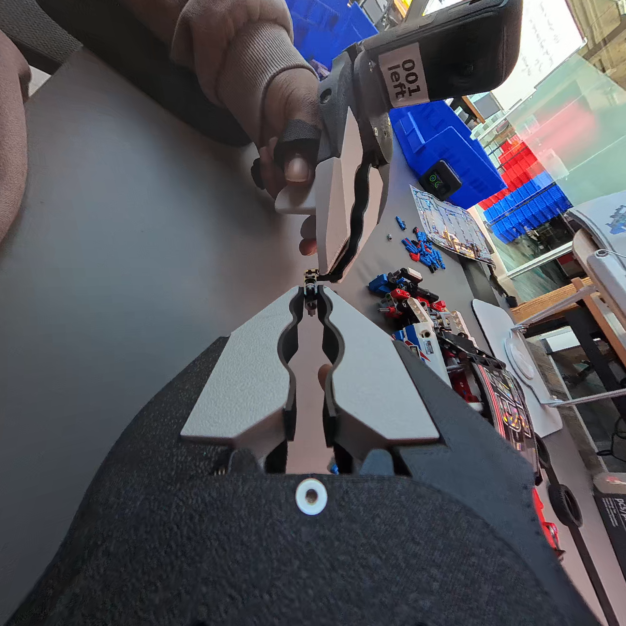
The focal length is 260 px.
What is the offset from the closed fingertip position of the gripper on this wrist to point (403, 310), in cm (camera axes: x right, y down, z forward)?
(9.3, 1.2, 11.8)

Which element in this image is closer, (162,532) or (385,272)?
(162,532)

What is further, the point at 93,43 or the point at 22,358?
the point at 93,43

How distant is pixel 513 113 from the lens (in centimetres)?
416.0

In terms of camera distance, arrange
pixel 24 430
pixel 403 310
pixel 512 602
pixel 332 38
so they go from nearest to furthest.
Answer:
pixel 512 602 < pixel 24 430 < pixel 403 310 < pixel 332 38

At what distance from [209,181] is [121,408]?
18.6 cm

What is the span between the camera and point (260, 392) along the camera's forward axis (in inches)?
2.95

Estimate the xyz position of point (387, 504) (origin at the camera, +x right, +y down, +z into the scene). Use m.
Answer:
(0.014, 0.035, 0.049)

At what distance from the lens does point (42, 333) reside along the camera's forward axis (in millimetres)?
122

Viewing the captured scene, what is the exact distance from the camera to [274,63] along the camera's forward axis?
19.4cm

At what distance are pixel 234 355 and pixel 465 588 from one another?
74 millimetres

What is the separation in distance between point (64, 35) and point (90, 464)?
0.315m

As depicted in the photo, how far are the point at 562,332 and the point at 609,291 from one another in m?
3.745

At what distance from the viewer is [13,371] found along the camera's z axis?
0.365 feet

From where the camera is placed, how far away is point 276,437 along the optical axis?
72 mm

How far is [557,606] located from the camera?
4.0 cm

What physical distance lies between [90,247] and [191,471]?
0.153m

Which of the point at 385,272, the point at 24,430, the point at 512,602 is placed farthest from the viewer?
the point at 385,272

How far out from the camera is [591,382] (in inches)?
119.00

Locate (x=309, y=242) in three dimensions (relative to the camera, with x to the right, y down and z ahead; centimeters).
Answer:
(-0.3, -5.7, 21.4)

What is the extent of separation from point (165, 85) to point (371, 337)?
0.282 metres

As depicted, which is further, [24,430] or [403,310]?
[403,310]

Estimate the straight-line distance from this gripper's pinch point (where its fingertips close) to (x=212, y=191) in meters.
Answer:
0.139

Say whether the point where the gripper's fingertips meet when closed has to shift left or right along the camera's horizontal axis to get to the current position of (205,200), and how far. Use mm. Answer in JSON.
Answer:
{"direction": "left", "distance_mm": 87}

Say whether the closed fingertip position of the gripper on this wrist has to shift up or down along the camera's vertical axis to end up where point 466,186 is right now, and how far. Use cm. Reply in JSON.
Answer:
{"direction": "up", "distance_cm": 30.2}

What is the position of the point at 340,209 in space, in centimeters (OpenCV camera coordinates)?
(1.6, -5.9, 15.0)

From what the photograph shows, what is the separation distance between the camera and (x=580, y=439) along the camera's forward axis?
2.503m
